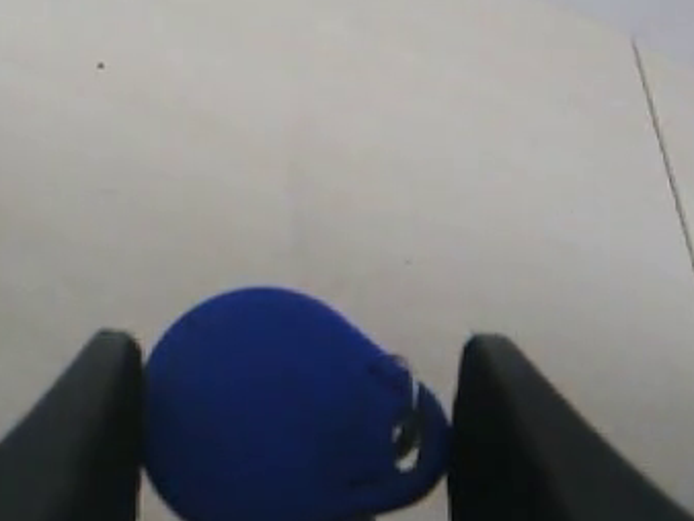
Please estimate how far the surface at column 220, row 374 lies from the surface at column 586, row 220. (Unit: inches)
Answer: approx. 18.7 in
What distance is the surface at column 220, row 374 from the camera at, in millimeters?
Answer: approx. 110 mm
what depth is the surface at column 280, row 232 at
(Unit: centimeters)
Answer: approx. 45.5 cm
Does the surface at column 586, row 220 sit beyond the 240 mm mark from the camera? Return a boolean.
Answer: true
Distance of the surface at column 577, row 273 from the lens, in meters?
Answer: approx. 0.530 m
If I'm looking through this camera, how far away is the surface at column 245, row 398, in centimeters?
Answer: approx. 11.0 cm
